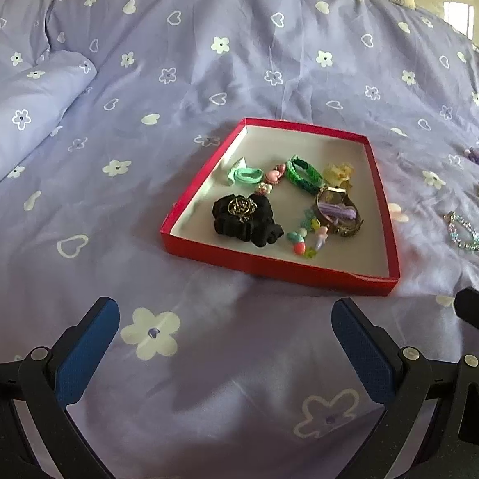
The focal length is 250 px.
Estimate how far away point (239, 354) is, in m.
0.15
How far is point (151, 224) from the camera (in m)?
0.26
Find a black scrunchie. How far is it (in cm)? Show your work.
Location: (258, 229)
Endpoints: (214, 222), (273, 219)
Span in pixels = sqrt((273 - 214)**2 + (222 - 219)**2) = 59 px
Actual span ~ 5.7 cm
Distance from the camera = focal length * actual span / span in pixels = 250 * 5.7 / 59 = 24.2 cm
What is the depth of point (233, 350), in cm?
15.2
